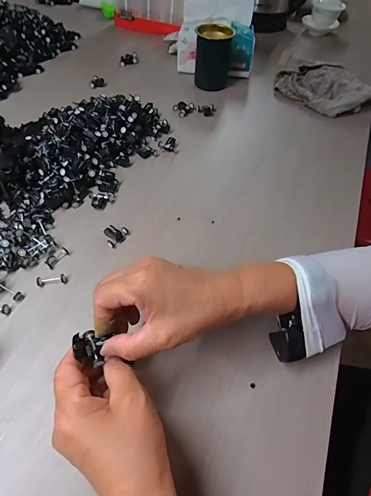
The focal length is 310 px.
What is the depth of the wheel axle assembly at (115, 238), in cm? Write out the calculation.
Endpoints: (108, 245), (127, 229)
Real size ≈ 3.3 cm
Size in pixels = sqrt((127 - 108)^2 + (245 - 229)^2) = 25 px
Distance = focal length * real size / size in pixels = 310 * 3.3 / 25 = 40.9 cm
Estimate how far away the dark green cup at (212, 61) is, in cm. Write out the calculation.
Endpoints: (215, 23), (214, 91)
Real size ≈ 14.1 cm
Size in pixels = sqrt((215 - 214)^2 + (91 - 23)^2) = 68 px
Distance = focal length * real size / size in pixels = 310 * 14.1 / 68 = 64.3 cm
